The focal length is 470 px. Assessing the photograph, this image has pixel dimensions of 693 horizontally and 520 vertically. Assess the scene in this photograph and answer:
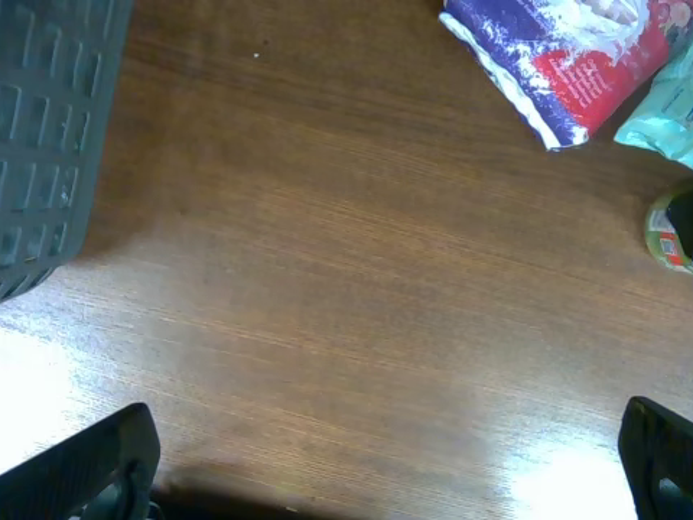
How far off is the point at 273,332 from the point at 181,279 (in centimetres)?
8.0

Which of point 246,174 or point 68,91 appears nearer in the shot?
point 68,91

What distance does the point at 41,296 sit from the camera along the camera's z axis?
37.7 cm

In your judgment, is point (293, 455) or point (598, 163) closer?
point (598, 163)

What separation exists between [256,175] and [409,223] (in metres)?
0.119

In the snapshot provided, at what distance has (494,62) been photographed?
29.9 centimetres

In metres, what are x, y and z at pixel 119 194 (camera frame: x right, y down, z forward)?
(-0.168, -0.049, 0.365)

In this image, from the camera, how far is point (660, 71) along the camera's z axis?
30.3 cm

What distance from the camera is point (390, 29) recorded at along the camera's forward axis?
1.111ft

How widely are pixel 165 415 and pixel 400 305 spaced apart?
0.204m

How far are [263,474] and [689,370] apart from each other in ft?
1.159

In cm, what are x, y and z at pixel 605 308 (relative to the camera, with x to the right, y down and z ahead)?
(20.4, 3.8, 35.0)

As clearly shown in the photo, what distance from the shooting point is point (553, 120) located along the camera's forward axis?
0.291 meters

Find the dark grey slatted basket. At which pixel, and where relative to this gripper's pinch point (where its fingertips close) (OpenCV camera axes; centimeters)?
[2,145], offset (-17.9, -9.1, 15.5)

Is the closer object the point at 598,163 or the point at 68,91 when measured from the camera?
the point at 68,91

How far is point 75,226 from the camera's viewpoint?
35.1 centimetres

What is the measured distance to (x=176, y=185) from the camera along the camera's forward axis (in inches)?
14.22

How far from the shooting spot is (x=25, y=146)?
0.880 feet
